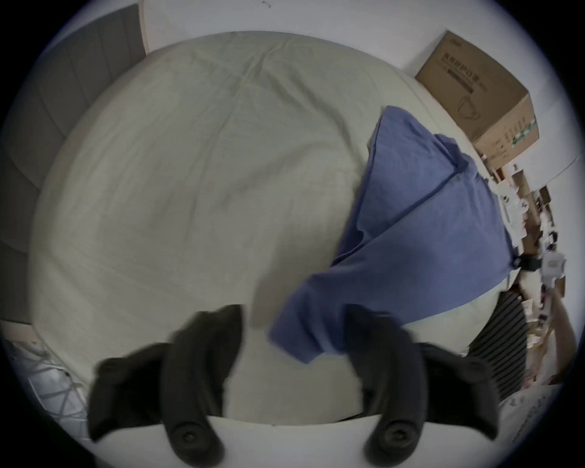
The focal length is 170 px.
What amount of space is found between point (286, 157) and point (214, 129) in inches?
3.71

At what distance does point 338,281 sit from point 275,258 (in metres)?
0.055

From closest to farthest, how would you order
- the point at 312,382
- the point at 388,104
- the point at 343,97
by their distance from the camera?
the point at 312,382, the point at 343,97, the point at 388,104

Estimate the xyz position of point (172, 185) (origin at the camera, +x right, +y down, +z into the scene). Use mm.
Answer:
(-118, -49, 139)

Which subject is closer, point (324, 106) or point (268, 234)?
point (268, 234)

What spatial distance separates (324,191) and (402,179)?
0.379ft

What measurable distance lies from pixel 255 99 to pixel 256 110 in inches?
1.21

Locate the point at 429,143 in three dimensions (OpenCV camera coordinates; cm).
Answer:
(25.6, -17.0, 22.8)

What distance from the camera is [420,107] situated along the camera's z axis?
32.9cm

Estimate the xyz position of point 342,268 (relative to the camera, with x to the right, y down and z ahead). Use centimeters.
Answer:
(4.3, 3.0, 14.7)

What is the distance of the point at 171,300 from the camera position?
4.43 inches

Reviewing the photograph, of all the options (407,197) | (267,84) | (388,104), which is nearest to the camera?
(407,197)

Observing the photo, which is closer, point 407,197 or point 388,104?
point 407,197

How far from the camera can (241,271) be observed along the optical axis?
13.0cm

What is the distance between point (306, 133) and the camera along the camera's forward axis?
0.182 m

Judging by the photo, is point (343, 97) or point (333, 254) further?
point (343, 97)

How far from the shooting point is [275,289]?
0.130m

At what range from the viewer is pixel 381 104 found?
254 millimetres

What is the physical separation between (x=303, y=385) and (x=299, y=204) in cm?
16.0

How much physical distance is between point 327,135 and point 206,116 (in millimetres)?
156

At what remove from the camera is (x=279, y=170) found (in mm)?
161

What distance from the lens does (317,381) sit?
0.366 feet

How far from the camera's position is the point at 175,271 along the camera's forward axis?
120 millimetres
